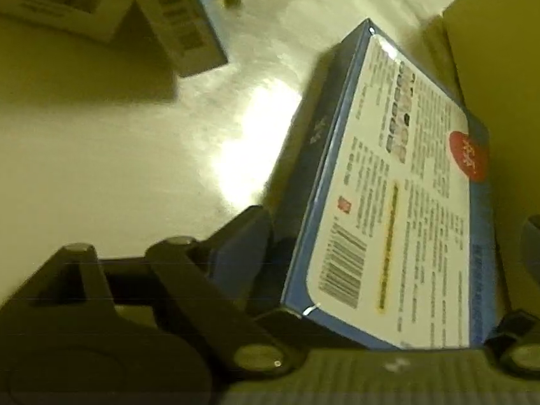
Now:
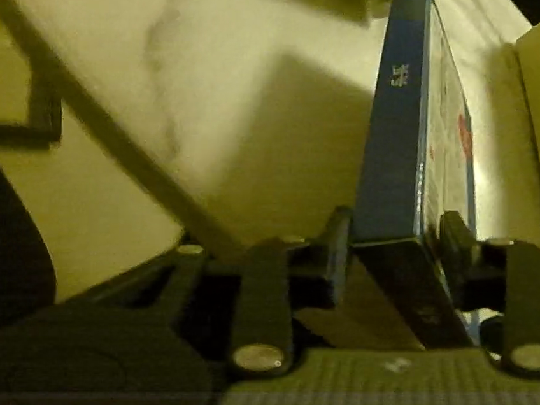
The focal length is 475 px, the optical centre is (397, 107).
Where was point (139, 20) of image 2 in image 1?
out of view
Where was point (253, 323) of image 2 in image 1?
on the gripper
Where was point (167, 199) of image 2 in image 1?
out of view
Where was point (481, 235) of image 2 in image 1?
out of view
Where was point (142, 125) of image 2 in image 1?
out of view
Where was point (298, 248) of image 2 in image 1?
on the gripper
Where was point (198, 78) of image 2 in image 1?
out of view
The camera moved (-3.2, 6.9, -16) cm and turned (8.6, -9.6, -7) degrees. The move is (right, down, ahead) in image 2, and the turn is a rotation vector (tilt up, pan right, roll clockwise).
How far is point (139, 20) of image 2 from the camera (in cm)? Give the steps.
Match in image 1: out of view, so can't triangulate
Estimated depth ≈ 18.3 cm
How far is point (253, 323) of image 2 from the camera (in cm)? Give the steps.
Match in image 1: it moves with the camera, so can't triangulate
Estimated depth ≈ 6.6 cm
